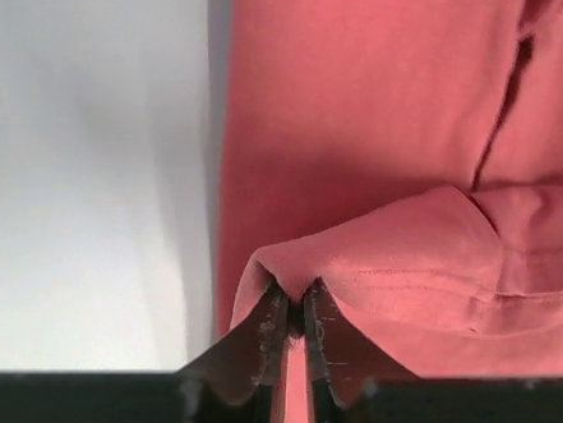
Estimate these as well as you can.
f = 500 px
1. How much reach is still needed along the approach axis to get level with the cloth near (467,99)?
~79 mm
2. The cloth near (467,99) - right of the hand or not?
Yes
